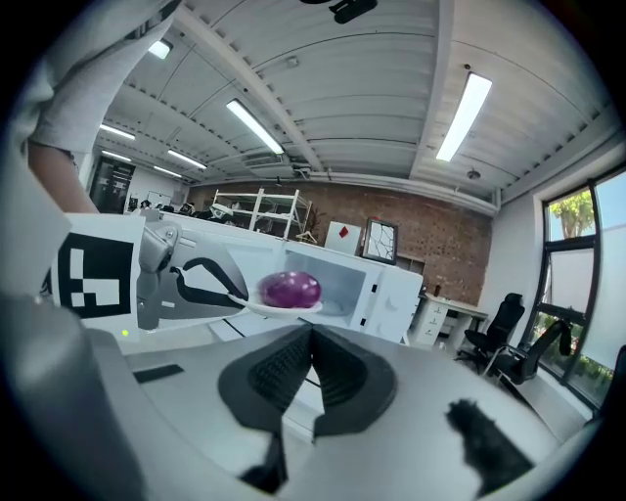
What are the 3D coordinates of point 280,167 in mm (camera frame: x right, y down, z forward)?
(-728, -1766, 2882)

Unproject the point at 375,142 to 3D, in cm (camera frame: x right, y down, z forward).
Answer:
(90.6, -160.5, 181.8)

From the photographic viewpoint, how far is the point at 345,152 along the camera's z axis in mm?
2290

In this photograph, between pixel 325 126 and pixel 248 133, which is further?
pixel 248 133

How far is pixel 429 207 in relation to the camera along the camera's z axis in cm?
224.7

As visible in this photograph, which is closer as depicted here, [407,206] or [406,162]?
[406,162]

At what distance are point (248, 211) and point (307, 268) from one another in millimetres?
2933

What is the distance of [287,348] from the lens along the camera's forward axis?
74 millimetres

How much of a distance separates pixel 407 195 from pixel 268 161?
2.902 metres

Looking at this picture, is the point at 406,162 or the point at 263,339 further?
the point at 406,162

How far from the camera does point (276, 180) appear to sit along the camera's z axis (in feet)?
10.954

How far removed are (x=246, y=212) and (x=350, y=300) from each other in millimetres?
3179

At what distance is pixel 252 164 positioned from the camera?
3.018 meters

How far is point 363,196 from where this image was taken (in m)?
2.683

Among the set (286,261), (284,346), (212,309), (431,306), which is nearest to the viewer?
(284,346)

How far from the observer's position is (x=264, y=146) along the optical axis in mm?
2575

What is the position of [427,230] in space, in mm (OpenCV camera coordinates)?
(2029, -351, 2242)

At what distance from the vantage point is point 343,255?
1.331 feet

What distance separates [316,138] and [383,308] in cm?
271.9

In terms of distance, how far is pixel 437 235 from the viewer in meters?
2.173

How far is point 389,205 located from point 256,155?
9.941 feet

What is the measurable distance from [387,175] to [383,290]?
9.880 ft

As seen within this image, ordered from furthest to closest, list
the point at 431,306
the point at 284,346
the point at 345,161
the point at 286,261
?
the point at 345,161 → the point at 431,306 → the point at 286,261 → the point at 284,346
